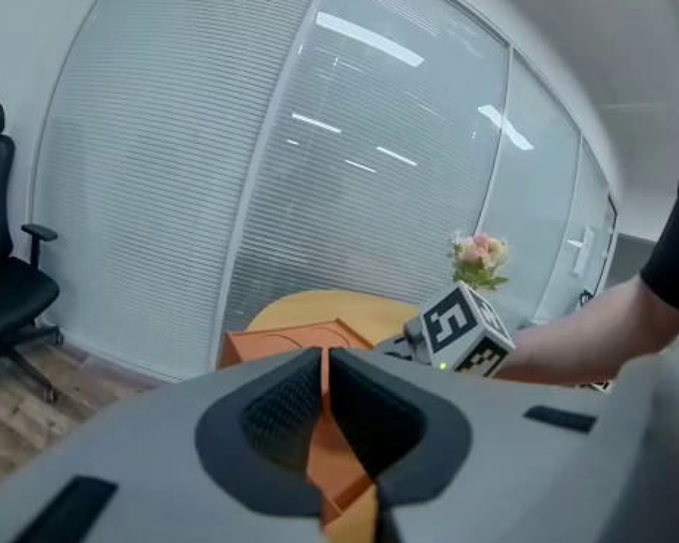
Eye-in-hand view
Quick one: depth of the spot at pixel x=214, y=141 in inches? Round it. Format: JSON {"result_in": 25}
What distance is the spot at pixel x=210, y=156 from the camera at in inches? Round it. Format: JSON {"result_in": 26}
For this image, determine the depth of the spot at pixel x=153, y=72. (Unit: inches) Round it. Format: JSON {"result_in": 18}
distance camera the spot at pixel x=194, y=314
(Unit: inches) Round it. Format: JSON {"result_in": 33}
